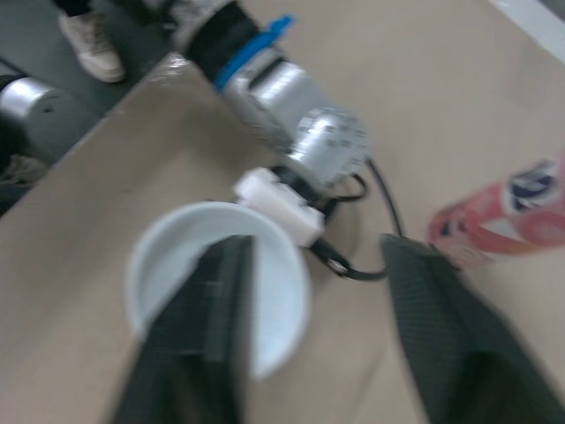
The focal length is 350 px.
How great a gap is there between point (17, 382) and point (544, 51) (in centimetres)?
76.5

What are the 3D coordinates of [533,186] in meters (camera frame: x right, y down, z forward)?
(0.176, -0.019, 0.241)

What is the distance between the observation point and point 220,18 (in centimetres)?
22.9

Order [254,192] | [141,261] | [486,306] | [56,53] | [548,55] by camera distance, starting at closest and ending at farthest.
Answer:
[486,306] → [141,261] → [254,192] → [548,55] → [56,53]

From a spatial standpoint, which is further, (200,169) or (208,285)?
(200,169)

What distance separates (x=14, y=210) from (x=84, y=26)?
0.877 m

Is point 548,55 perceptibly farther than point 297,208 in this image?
Yes

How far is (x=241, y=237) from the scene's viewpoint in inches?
4.06

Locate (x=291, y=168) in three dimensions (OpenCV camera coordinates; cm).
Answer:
(0.5, -3.0, 23.1)

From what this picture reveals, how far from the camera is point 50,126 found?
0.311 meters

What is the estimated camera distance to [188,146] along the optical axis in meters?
0.285

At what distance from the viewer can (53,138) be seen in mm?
308

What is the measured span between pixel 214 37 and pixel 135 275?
7.03 inches

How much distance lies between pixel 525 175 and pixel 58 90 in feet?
1.331

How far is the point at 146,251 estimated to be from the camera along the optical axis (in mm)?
124

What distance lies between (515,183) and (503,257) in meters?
0.062

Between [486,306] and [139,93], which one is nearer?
[486,306]

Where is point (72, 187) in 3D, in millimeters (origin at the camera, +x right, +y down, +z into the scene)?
(-153, -19, 247)

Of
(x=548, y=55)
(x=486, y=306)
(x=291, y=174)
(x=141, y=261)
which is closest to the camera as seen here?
(x=486, y=306)

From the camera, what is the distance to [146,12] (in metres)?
0.240

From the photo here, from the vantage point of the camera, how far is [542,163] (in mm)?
244

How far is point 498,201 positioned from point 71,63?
1076mm

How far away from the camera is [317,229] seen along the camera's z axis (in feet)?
0.562
